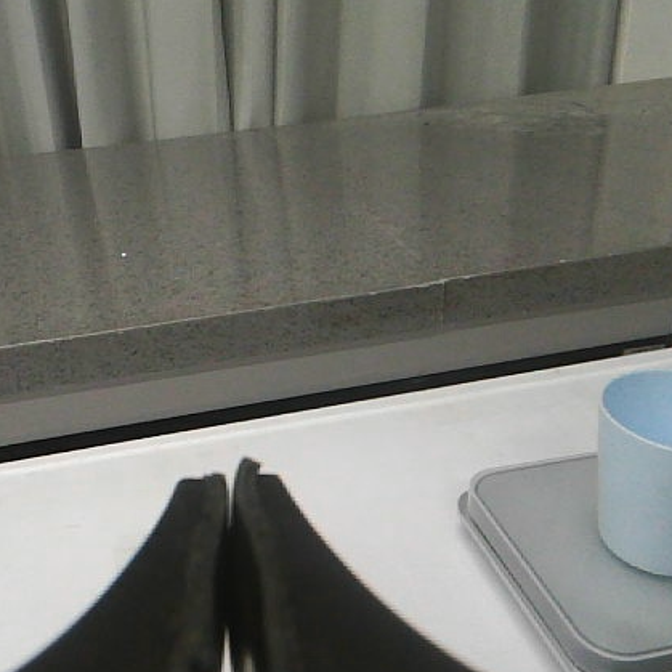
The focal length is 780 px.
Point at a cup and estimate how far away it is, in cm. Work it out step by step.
Position in the image: (669, 422)
Endpoints: (668, 371), (668, 574)
Size in pixels = 574 - 371 = 203 px
Real size ≈ 10.1 cm
Depth = focal length × real size / size in pixels = 780 × 10.1 / 203 = 38.8 cm
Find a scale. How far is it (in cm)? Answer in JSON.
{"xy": [645, 642], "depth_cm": 35.9}
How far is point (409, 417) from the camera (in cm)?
60.0
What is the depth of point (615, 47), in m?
1.214
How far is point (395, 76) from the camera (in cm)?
118.0
